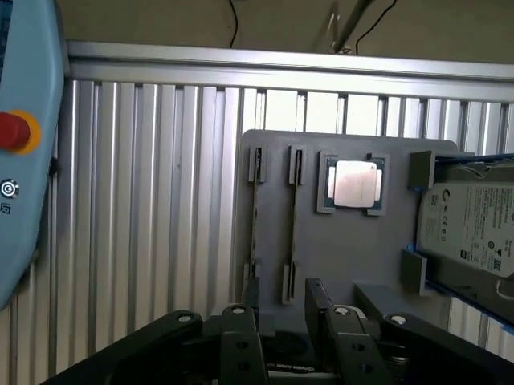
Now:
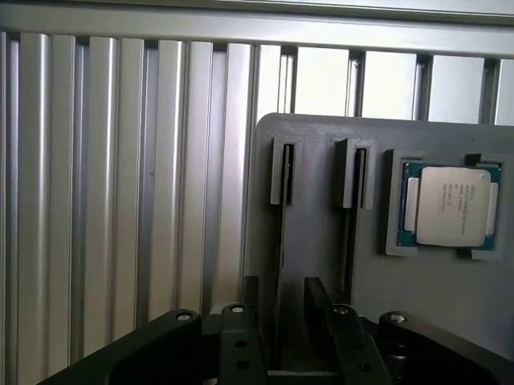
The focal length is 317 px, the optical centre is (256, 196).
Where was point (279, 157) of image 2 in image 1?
[253, 155]
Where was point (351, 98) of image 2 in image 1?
[300, 120]
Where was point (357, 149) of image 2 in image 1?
[297, 150]
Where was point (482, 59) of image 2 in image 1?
[377, 97]
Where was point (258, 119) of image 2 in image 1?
[242, 134]
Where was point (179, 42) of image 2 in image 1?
[196, 87]
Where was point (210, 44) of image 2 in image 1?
[215, 88]
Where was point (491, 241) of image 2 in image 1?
[379, 204]
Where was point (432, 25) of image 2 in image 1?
[347, 76]
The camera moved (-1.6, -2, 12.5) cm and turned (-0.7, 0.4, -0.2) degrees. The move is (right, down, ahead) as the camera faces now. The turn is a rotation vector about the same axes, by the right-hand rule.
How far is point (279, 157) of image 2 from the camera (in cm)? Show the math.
Match in image 1: (253, 155)
Lens distortion: small
Without the rotation = (253, 155) rotated by (0.7, -0.4, 0.2) degrees = (251, 151)
Parallax in x = 251 - 279 = -28 px
Pixels from centre = 251 - 256 = -5 px
Depth = (focal length · move right - pixels from centre · move ahead) / parallax = (317 · (-1.6) - (-5) · 12.5) / (-28) = (-507.2 - (-62.5)) / (-28) = -444.7 / (-28) = 15.9 cm
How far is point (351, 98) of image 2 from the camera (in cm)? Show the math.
Match in image 1: (300, 120)
Lens distortion: small
Without the rotation = (300, 120) rotated by (0.7, -0.4, 0.2) degrees = (298, 116)
Parallax in x = 298 - 351 = -53 px
Pixels from centre = 298 - 256 = 42 px
Depth = (focal length · move right - pixels from centre · move ahead) / parallax = (317 · (-1.6) - 42 · 12.5) / (-53) = (-507.2 - 525) / (-53) = -1032.2 / (-53) = 19.5 cm
